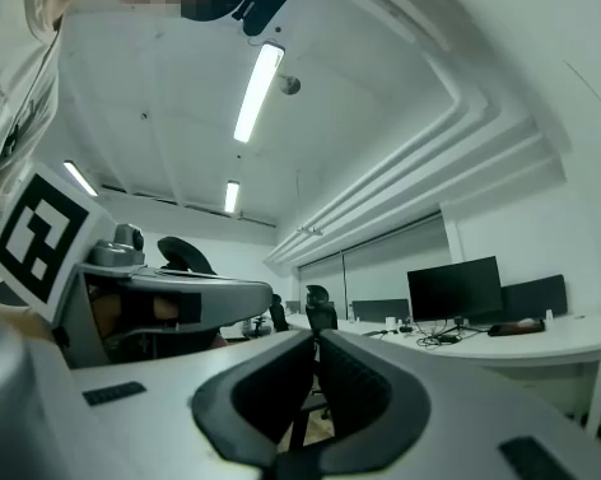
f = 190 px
[request] Estimate the camera's range to the spot at x=283, y=148.
[reply] 2.75 m
[request] Judge whether the spot at x=353, y=255 lies more than 1 m away from the camera. (yes/no)
[reply] Yes
[request] depth check: the spot at x=227, y=251 vs the spot at x=360, y=116, which is farther
[reply] The spot at x=227, y=251
